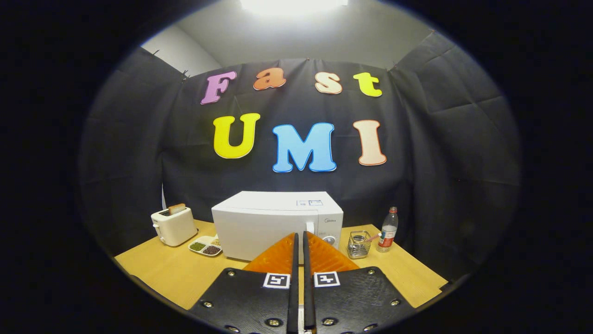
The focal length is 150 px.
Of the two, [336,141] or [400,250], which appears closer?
[400,250]

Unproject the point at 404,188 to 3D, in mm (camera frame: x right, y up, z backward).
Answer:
(569, -96, -695)

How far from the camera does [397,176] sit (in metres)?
0.709

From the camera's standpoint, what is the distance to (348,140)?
31.08 inches

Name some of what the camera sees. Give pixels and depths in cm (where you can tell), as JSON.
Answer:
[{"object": "wooden table", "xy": [176, 273]}, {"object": "white toaster", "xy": [173, 225]}, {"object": "plastic bottle", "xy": [389, 230], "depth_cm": 43.5}, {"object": "white microwave", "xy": [274, 222], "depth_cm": 39.5}, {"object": "wire basket", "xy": [359, 244]}]

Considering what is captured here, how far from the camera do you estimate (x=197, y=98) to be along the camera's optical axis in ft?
2.625

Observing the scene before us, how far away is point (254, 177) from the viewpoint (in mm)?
821

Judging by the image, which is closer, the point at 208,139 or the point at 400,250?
the point at 400,250

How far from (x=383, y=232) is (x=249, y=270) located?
53.4 centimetres

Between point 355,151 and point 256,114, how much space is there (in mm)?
626

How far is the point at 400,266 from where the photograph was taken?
0.330 metres

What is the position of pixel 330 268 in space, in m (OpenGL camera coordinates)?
(0.019, -0.072, -0.080)

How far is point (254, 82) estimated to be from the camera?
834mm

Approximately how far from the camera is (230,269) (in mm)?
65

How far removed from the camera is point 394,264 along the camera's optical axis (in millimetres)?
348

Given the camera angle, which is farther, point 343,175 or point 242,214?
point 343,175

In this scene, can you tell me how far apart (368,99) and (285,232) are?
96.5 cm

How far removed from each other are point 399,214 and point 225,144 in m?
1.125
